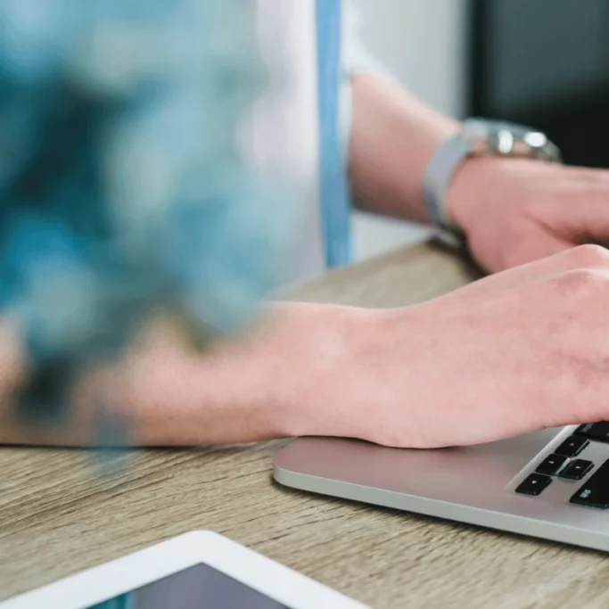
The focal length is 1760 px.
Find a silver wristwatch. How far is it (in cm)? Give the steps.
Position in the image: (476, 146)
Edge pixels: (424, 204), (529, 127)
Size in pixels = sqrt((529 - 424)^2 + (204 - 127)^2) = 130 px
Physical size: about 6.6 cm
Distance from the camera = focal length * physical size / size in pixels = 1760 * 6.6 / 130 = 89.4 cm
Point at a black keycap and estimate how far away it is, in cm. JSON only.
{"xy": [607, 484], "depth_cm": 61.6}
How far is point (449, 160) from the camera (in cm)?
90.4
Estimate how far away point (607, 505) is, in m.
0.605
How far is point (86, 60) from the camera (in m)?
0.496
